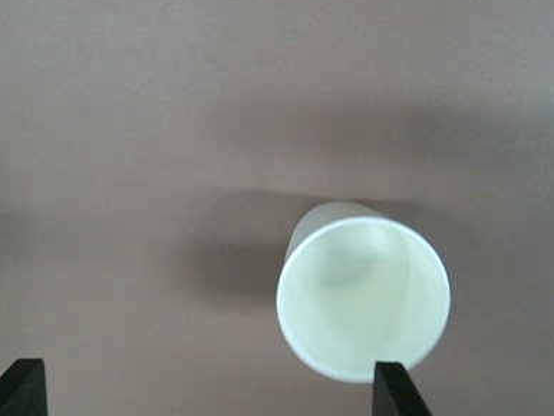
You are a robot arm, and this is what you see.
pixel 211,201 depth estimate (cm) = 32.4
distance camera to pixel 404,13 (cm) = 30.4
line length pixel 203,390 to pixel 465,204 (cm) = 19.6
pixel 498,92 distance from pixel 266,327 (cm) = 19.2
